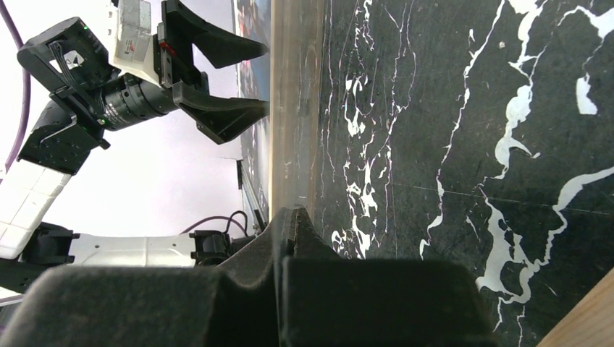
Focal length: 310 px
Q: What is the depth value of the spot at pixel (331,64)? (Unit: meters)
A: 0.240 m
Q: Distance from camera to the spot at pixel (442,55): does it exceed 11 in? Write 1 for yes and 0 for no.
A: 0
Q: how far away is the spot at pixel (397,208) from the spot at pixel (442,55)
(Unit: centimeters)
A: 8.7 cm
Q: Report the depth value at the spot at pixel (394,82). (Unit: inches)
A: 6.7 in
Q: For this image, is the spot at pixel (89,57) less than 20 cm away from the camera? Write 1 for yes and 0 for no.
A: 0
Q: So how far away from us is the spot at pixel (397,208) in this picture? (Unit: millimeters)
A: 184 mm
